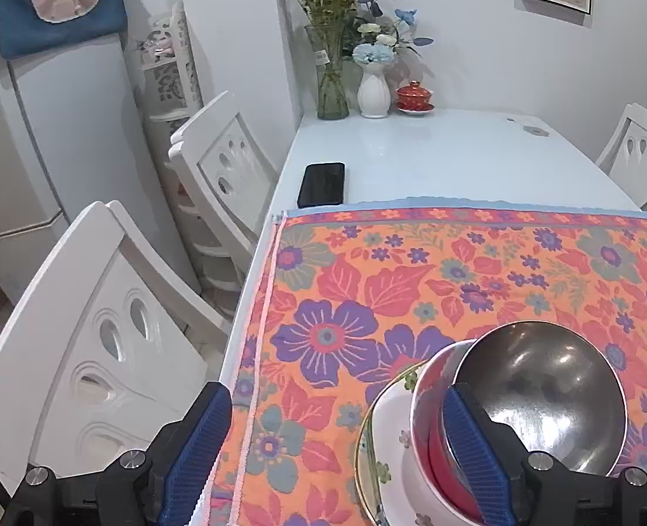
Distance of the plate at pixel 396,488 from camera < 300 millimetres? Return a boolean. True
Give the depth of the red bowl at pixel 431,429 relative to the camera. Give it in millimetres. Answer in a sentence. From the lens, the red bowl at pixel 431,429 is about 190 millimetres away.
How do the steel bowl at pixel 542,394 and the spot at pixel 185,155 compare, which is closer to the camera? Answer in a sentence. Between the steel bowl at pixel 542,394 and the spot at pixel 185,155, the one that comes first in depth is the steel bowl at pixel 542,394.
What's the distance from my viewpoint to the spot at pixel 346,229 (millimetres)? Answer in a sentence. The distance between the lens and the spot at pixel 346,229 is 525 millimetres.
The spot at pixel 282,113 is it farther from camera than the spot at pixel 116,333? Return a boolean. True
The spot at pixel 148,506 — depth (millimetres)? Answer in a sentence. From where the picture was taken, the spot at pixel 148,506 is about 58 millimetres away.
I'd like to know the distance between the red bowl at pixel 431,429 and the plate at pixel 396,488. Give it in millimetres. Answer in a sentence. Measured in 3D, the distance from the red bowl at pixel 431,429 to the plate at pixel 396,488 is 59 millimetres.
Could you tell me how far apart the spot at pixel 617,311 and the steel bowl at pixel 542,394 really are (millimetres)? Answer in a sentence. The distance from the spot at pixel 617,311 to the steel bowl at pixel 542,394 is 287 millimetres.
